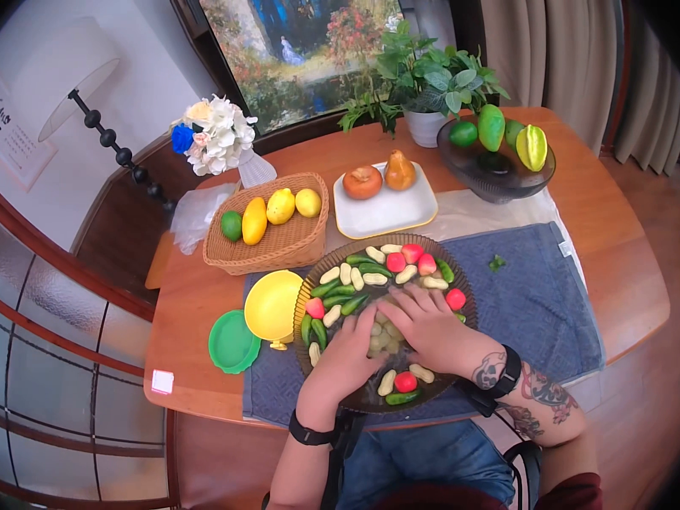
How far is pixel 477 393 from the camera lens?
0.24m

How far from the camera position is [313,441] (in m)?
0.26

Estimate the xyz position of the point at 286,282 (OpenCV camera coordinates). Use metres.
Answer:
(-0.099, 0.050, 0.474)

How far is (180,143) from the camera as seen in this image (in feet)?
1.41

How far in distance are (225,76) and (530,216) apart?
0.98 m

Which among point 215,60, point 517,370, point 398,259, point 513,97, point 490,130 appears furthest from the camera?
point 513,97

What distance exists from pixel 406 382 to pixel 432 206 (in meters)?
0.32

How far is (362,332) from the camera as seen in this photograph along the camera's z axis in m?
0.35

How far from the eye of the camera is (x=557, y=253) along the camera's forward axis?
0.38 meters

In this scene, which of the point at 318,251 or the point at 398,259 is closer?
the point at 398,259

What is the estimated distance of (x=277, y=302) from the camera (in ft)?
1.49

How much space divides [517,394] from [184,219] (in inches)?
32.77

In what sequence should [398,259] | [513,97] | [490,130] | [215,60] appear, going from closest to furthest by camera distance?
[398,259] → [490,130] → [215,60] → [513,97]

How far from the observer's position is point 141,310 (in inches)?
42.90

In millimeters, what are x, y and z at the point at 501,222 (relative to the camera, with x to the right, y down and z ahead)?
(327, -69, 453)

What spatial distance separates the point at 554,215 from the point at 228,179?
886mm

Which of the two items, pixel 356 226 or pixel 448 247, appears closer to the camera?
pixel 448 247

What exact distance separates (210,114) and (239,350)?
48.5 cm

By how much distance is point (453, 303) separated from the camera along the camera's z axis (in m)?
0.34

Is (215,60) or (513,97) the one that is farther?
(513,97)

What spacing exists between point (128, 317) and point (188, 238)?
84.5 cm

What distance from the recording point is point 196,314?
1.759 feet

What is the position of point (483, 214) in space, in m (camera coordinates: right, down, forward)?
(0.297, -0.086, 0.479)
